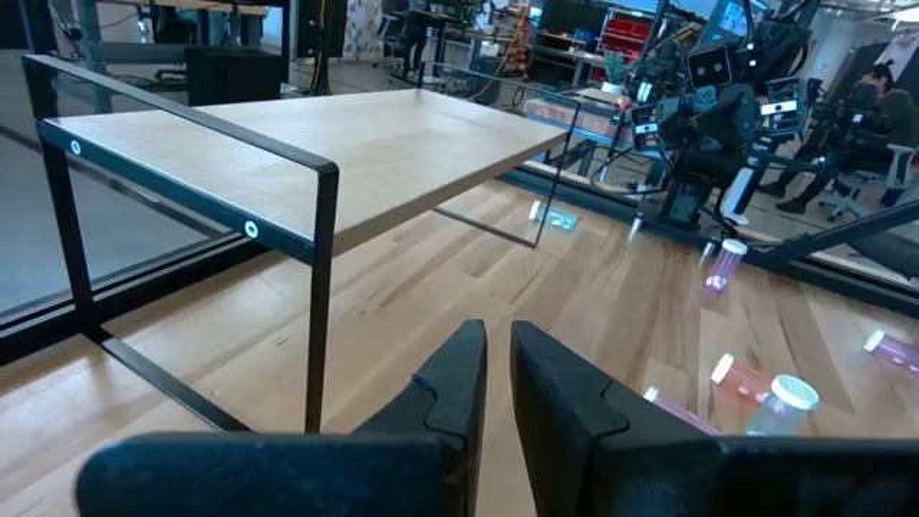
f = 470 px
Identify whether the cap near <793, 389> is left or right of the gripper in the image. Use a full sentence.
Relative to my fingers, the cap near <793, 389> is on my right.
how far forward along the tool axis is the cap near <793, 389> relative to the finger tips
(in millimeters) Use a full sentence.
In the gripper's forward direction, the gap from the tips to the cap near <793, 389> measures 168 millimeters.
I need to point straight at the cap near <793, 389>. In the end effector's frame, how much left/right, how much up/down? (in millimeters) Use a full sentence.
Aligning the claw with the cap near <793, 389> in the gripper's own frame takes 213 millimeters right and 132 millimeters down.
